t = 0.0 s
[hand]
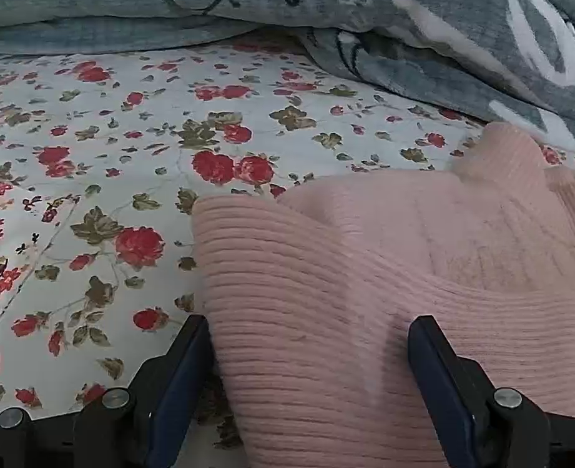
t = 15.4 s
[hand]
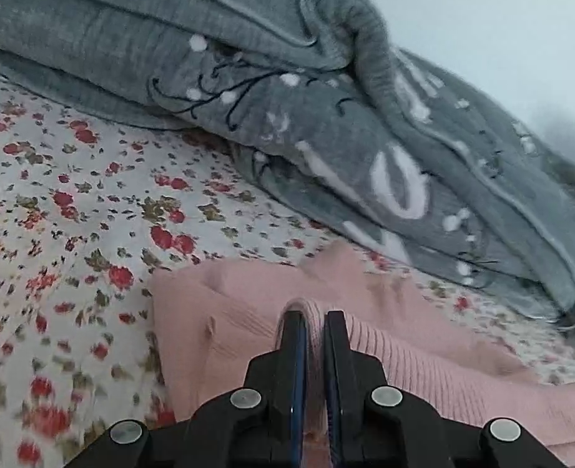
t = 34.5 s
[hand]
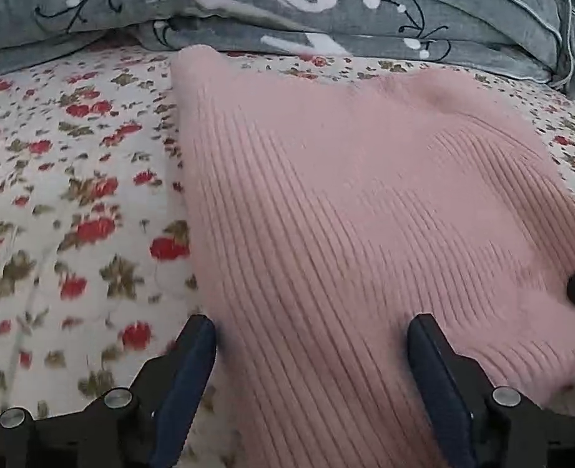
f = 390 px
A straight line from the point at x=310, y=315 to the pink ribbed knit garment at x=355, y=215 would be 1.8 inches long.
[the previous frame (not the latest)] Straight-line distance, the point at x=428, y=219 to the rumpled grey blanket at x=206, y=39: 12.7 inches.
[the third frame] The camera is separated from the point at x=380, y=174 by 6.3 inches.
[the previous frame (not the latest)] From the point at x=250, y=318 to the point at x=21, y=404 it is 6.1 inches.
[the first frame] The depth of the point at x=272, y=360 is 3.9 inches.
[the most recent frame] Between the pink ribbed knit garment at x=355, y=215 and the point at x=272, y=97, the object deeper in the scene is the point at x=272, y=97.
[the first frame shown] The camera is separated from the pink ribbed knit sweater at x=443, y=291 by 5.3 inches.
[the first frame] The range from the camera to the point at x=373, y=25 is 9.4 inches.
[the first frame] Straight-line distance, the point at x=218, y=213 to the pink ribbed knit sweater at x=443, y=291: 3.4 inches.
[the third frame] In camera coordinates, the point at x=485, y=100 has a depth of 8.2 inches.
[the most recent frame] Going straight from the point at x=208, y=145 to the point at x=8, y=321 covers 4.8 inches.
